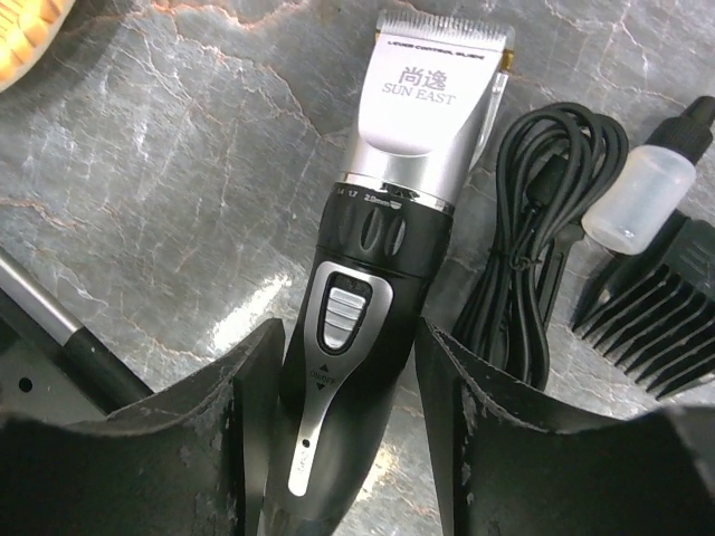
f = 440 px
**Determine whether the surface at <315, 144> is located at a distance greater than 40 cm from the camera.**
No.

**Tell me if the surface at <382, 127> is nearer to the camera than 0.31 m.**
Yes.

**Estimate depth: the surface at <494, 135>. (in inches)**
6.1 in.

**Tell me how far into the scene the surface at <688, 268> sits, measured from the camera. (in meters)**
0.141 m.

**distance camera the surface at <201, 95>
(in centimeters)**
16.9 cm.

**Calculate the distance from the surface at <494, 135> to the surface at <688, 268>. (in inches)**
3.0 in.

